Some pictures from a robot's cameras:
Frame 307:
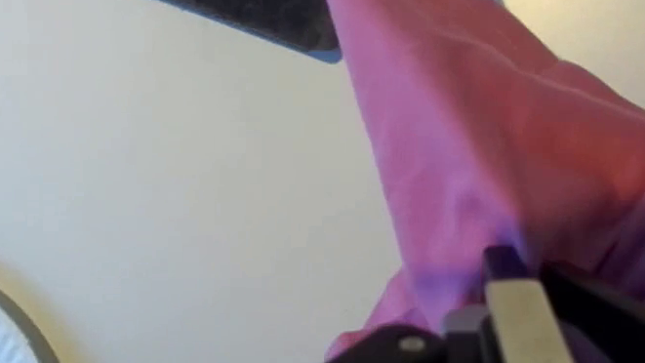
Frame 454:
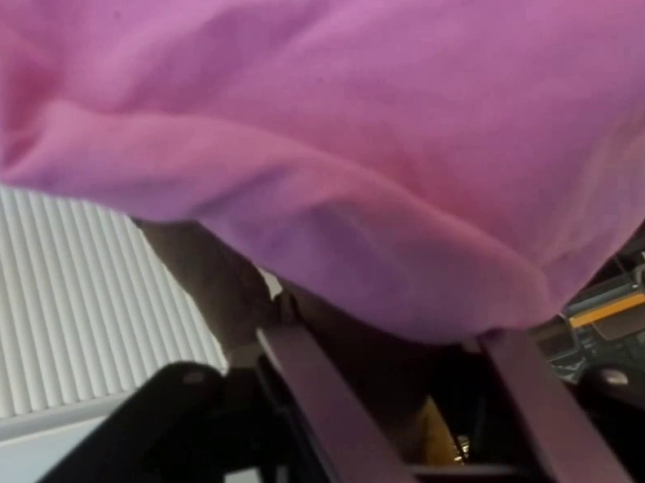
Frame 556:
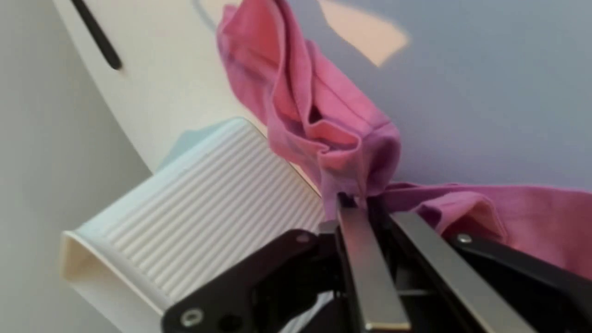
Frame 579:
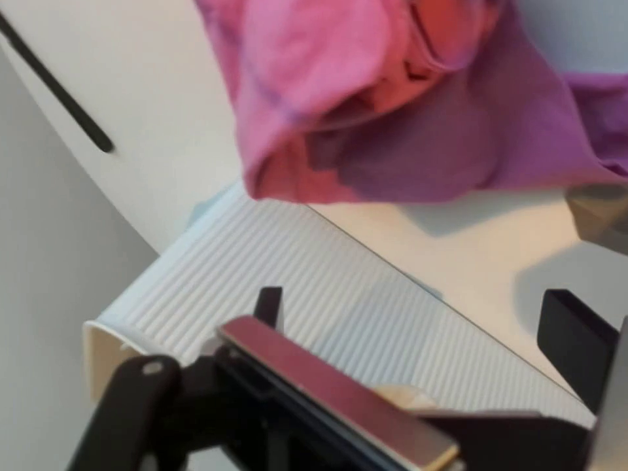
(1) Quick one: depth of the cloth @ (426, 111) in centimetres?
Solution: It's 18.0 centimetres away.
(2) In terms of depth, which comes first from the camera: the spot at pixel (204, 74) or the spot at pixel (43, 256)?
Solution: Closer: the spot at pixel (204, 74)
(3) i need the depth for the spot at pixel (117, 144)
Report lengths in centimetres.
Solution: 44.0 centimetres from the camera.
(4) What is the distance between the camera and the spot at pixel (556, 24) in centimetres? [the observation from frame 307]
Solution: The spot at pixel (556, 24) sits about 28.6 centimetres away.
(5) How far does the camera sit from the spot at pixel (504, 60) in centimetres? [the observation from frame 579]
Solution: The camera is 17.0 centimetres from the spot at pixel (504, 60).
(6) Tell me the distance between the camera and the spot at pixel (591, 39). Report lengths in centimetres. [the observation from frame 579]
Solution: Depth: 16.3 centimetres.
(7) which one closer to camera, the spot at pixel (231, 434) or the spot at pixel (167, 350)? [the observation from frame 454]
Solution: The spot at pixel (231, 434).
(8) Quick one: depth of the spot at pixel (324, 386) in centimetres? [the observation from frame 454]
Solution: Maybe 10.3 centimetres.
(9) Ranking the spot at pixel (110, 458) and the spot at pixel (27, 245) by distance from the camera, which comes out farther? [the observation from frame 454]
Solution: It would be the spot at pixel (27, 245).
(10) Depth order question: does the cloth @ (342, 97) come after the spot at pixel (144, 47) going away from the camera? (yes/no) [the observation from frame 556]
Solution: no
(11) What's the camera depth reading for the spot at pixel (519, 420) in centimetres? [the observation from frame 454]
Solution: I'd estimate 10.4 centimetres.
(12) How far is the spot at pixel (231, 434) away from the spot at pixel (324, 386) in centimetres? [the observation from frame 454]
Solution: My estimate is 2.3 centimetres.
